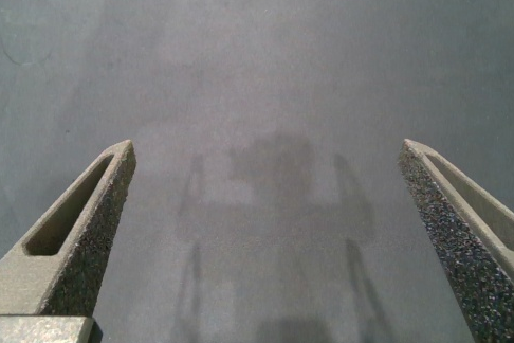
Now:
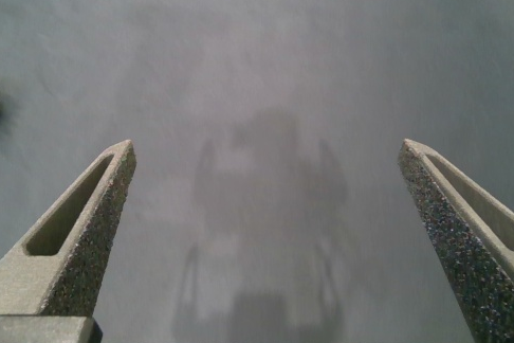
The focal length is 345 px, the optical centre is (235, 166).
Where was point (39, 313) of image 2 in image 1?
on the gripper
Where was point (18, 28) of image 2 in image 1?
out of view
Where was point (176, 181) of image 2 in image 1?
[154, 127]
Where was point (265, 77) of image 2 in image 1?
[243, 13]
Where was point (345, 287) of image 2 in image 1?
[365, 214]
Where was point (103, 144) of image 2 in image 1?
[71, 102]
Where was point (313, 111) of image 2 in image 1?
[299, 38]
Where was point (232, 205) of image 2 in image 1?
[220, 144]
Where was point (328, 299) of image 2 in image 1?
[347, 230]
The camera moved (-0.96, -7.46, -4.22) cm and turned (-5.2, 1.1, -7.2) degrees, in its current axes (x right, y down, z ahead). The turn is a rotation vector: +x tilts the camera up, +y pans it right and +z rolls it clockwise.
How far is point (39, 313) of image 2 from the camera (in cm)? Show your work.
In image 1: it moves with the camera, so can't triangulate
Depth ≈ 6.5 cm
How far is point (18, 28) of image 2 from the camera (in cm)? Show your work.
In image 1: out of view, so can't triangulate
Depth ≈ 35.9 cm
